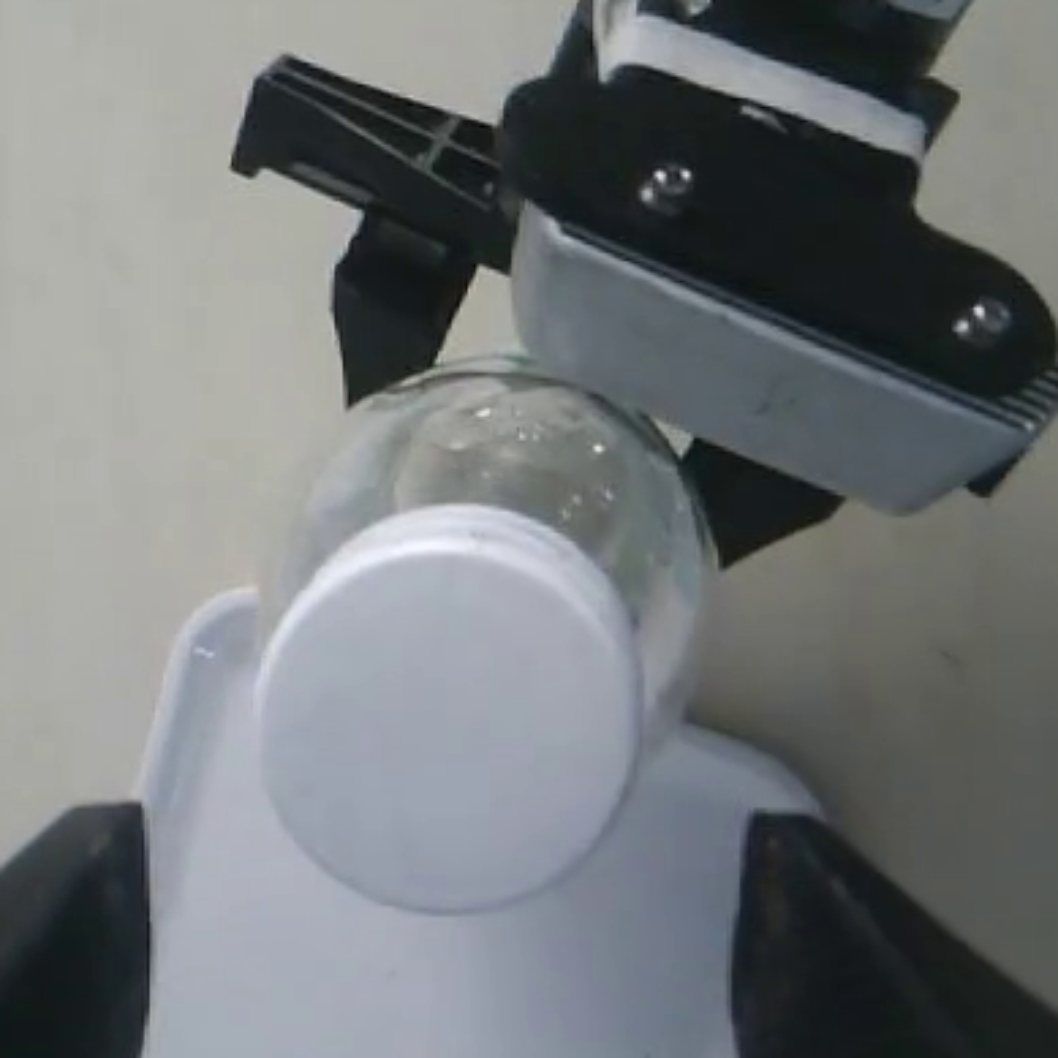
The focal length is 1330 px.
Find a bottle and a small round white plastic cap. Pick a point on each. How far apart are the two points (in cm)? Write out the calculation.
Bottle: pixel (490, 577), depth ≈ 12.9 cm
Small round white plastic cap: pixel (450, 678), depth ≈ 13.1 cm
Gap across the image ≈ 1.1 cm
Depth gap = 13.1 - 12.9 = 0.2 cm
Total distance = √(gap across the image² + depth gap²) = √(1.1² + 0.2²) = 1.1 cm
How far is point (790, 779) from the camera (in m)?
0.340
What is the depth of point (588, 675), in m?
0.127
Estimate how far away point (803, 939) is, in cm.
10.1
